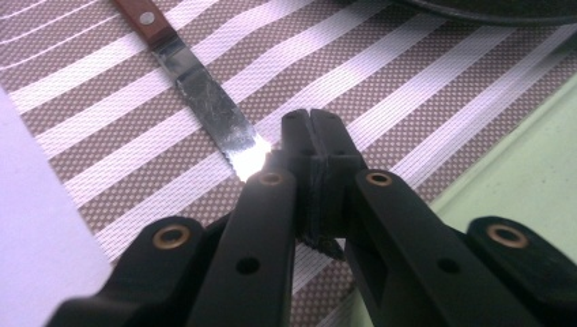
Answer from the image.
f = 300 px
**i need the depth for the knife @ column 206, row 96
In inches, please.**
4.6 in, roughly.

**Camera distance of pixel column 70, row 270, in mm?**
96 mm.

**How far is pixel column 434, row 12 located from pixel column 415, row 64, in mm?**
About 23 mm apart.

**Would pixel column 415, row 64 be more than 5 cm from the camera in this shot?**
Yes

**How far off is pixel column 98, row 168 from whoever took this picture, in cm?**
Looks like 10.7 cm.

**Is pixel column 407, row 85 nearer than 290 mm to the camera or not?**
Yes

